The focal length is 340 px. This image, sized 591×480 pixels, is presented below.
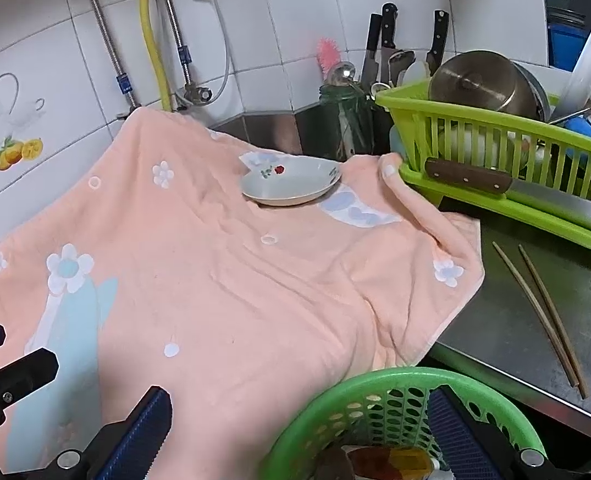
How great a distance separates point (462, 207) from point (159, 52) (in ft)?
2.062

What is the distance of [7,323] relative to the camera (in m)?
0.437

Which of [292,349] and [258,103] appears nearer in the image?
[292,349]

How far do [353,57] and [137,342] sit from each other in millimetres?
779

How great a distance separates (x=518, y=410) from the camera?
24.5 cm

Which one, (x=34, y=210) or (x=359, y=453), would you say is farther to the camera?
(x=34, y=210)

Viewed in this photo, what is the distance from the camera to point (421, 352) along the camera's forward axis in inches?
12.27

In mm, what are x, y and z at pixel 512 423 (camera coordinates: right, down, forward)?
(213, 168, 242)

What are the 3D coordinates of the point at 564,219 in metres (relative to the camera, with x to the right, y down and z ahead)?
(0.338, -0.043, 0.330)

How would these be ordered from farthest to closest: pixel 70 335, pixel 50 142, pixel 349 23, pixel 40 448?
pixel 349 23 → pixel 50 142 → pixel 70 335 → pixel 40 448

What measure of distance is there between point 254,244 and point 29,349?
1.367 feet

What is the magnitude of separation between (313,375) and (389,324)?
9.9 centimetres

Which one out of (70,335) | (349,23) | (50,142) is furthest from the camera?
(349,23)

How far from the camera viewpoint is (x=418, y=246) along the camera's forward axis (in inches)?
16.29

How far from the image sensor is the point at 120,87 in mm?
543

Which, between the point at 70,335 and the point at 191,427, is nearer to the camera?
the point at 191,427

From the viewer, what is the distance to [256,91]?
73.5 centimetres

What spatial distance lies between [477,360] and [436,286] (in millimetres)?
99

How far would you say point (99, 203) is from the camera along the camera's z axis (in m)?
0.557

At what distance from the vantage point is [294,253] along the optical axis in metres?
0.456

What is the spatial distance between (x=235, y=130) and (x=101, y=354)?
58.4cm

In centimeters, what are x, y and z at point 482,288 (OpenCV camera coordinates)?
(21.9, 4.9, 35.1)

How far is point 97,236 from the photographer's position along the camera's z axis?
555 mm
